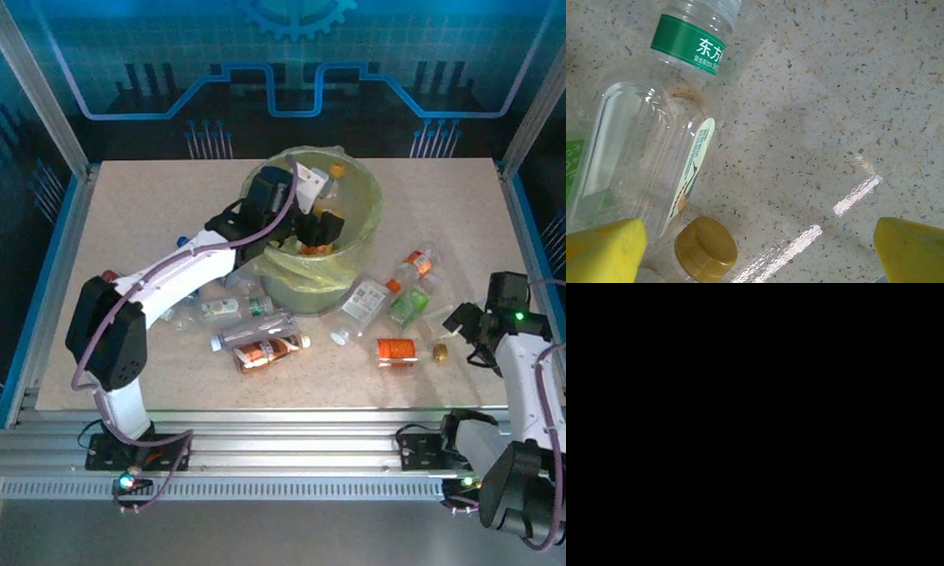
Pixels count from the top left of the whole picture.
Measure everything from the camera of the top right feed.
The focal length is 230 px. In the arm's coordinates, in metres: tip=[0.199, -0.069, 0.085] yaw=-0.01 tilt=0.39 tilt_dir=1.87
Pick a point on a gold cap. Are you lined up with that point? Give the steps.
Gold cap: at (706, 249)
Where the gripper would land: (772, 182)
Gap right in the image ≈ -0.037 m
Gap up in the image ≈ -0.031 m
Image right, in the arm's axes = (cos(yaw), sin(yaw)) = (cos(-0.01), sin(-0.01)) = (1.000, -0.010)
Image up, in the arm's axes = (-sin(yaw), cos(yaw)) = (0.010, 1.000)
Move = gap right · image right + gap up · image up = -0.037 · (1.000, -0.010) + (-0.031) · (0.010, 1.000) = (-0.037, -0.031) m
New position = tip + move = (0.199, -0.069) + (-0.037, -0.031) = (0.162, -0.100) m
Length of the move = √((-0.037)² + (-0.031)²) = 0.048 m
Lined up (within 0.02 m)? 0.048 ≥ 0.02, so no
